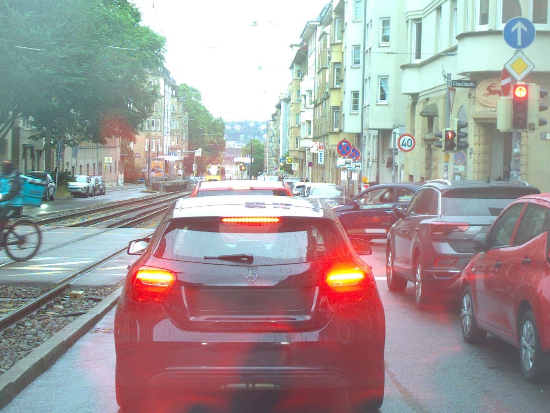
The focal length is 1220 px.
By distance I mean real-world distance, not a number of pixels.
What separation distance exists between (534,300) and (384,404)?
2.33 metres

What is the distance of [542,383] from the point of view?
9.07 m

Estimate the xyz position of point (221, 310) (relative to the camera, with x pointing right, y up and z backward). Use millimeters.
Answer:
(-335, -644, -7598)

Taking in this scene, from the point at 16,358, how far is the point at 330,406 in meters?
3.63

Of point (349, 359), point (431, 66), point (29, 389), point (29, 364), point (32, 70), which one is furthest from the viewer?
point (32, 70)

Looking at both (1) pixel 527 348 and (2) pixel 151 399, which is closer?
(2) pixel 151 399

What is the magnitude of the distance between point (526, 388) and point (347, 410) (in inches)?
74.7

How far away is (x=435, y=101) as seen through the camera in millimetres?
46534

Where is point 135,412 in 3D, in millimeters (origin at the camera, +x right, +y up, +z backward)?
(-898, -1314, -7846)

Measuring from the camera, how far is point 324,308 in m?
7.55

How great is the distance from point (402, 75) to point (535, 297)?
48043 mm

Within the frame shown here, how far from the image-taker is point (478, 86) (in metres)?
32.2

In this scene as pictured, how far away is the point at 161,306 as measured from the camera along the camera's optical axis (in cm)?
767

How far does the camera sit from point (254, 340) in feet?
24.9

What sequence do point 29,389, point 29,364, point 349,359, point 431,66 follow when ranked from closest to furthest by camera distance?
point 349,359 < point 29,389 < point 29,364 < point 431,66

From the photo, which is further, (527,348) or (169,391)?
(527,348)

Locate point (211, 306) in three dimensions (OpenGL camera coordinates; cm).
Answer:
(-39, -62, -759)

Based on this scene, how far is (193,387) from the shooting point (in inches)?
299

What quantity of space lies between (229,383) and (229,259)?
759 millimetres

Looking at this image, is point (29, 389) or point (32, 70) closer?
point (29, 389)

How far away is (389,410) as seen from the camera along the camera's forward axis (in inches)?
317

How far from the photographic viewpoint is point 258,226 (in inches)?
308

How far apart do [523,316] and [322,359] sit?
2.73 meters
